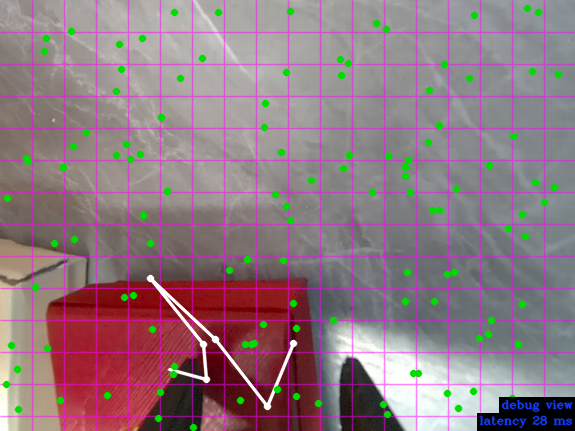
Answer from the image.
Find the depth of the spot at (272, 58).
12 centimeters
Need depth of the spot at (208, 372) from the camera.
10 centimeters
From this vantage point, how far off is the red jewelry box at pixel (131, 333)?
11 centimeters
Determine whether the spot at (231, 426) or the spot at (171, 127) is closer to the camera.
the spot at (231, 426)
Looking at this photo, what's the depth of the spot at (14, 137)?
15 centimeters
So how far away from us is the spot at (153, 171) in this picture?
14 centimeters
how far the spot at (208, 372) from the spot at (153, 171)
7 centimeters
